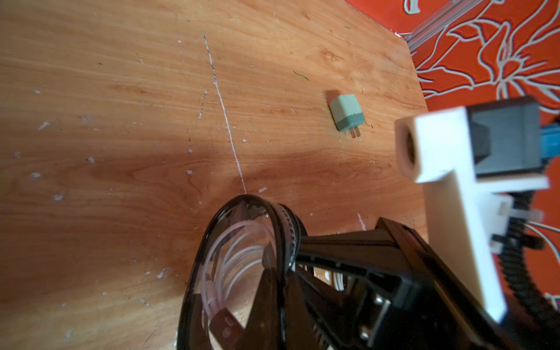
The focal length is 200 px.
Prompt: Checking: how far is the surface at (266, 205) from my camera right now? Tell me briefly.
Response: It's 0.111 metres away.

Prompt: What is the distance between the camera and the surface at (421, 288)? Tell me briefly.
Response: Roughly 0.096 metres from the viewpoint.

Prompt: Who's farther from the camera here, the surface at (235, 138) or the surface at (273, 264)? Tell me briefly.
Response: Probably the surface at (235, 138).

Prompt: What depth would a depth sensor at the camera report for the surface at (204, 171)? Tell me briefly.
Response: 0.178 metres or so.

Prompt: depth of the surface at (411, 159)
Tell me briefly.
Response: Somewhere near 0.101 metres.

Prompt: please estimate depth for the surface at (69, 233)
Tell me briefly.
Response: The surface at (69, 233) sits about 0.124 metres away.

